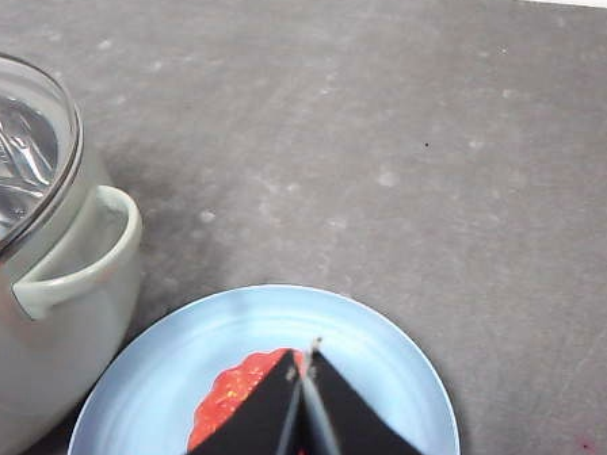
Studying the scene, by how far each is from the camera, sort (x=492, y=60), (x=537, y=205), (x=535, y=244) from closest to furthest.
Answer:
1. (x=535, y=244)
2. (x=537, y=205)
3. (x=492, y=60)

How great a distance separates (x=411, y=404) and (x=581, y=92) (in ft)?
1.19

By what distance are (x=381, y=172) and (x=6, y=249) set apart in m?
0.30

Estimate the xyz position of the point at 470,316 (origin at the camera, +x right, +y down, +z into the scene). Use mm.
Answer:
(107, 57, 388)

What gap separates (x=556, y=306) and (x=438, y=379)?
112mm

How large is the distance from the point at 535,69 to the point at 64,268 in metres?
0.48

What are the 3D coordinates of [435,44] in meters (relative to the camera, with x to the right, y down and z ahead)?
(0.135, -0.187, 0.632)

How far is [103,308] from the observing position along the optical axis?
1.048ft

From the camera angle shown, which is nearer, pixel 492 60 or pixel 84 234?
pixel 84 234

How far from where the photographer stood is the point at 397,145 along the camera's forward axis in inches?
20.33

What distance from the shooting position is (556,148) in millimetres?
501

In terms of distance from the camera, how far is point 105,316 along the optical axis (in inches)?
12.74

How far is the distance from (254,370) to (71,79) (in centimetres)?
44.1

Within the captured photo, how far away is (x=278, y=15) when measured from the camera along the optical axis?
2.286 ft

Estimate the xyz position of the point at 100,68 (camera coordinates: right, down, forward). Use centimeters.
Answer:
(-20.7, -16.2, 63.1)

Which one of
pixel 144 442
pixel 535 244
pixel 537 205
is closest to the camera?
pixel 144 442

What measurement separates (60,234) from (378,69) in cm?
39.9

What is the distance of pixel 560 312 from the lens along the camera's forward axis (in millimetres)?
385

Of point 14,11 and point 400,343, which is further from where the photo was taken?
point 14,11

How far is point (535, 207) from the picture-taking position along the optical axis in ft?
1.49

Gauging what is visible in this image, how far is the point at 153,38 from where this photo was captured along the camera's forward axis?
672 mm

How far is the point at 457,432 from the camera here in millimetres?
306
